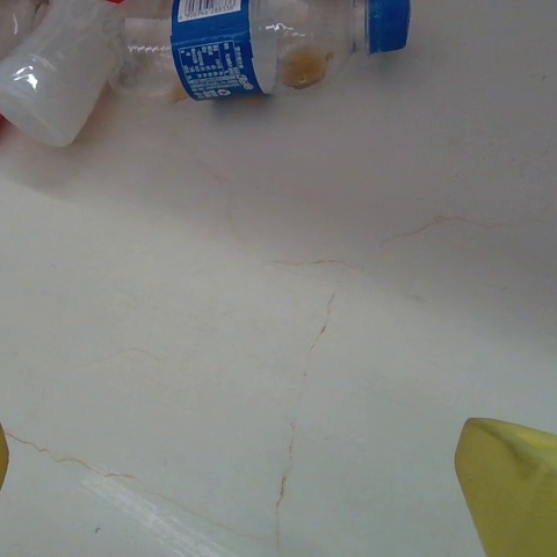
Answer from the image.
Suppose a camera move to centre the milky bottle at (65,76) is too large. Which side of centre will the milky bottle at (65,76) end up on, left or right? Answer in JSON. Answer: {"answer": "right"}
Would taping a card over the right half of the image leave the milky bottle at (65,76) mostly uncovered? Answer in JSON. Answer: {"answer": "yes"}
